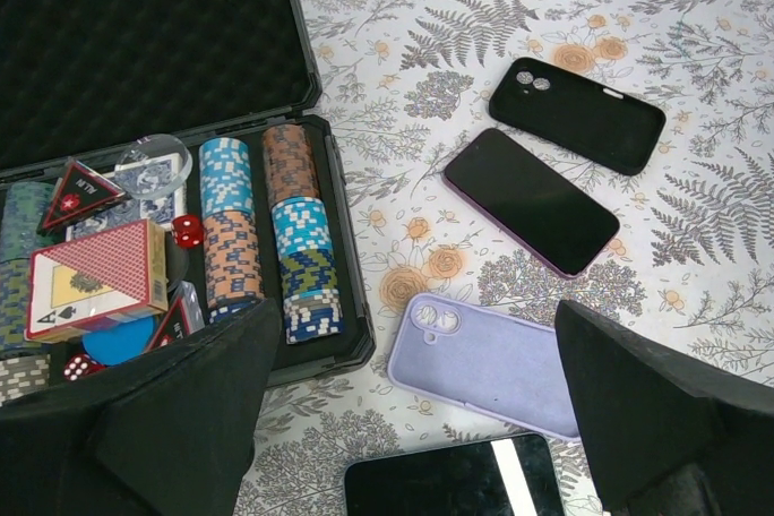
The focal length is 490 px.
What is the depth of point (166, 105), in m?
0.410
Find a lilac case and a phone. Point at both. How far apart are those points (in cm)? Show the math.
Lilac case: at (473, 358), depth ≈ 36.9 cm
Phone: at (560, 224), depth ≈ 40.4 cm
Difference in the image plane ≈ 12.8 cm
Depth difference = 40.4 − 36.9 = 3.5 cm
Distance = √(difference in the image plane² + depth difference²) = √(12.8² + 3.5²) = 13.3 cm
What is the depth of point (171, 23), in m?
0.397
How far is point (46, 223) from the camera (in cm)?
36.0
